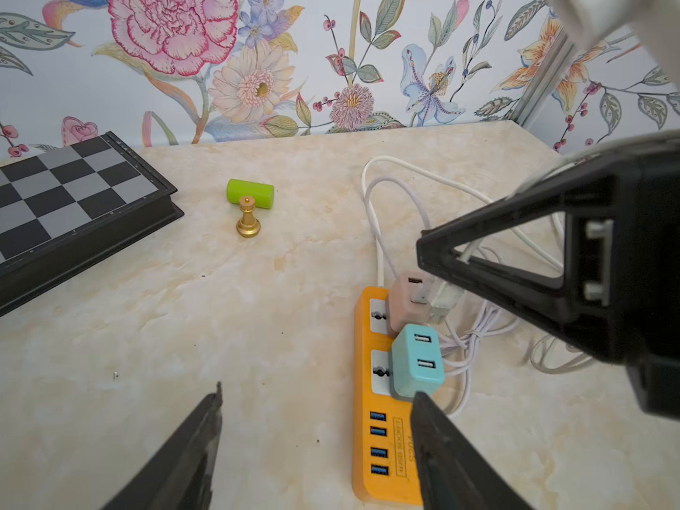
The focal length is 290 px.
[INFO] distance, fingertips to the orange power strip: 15 cm.
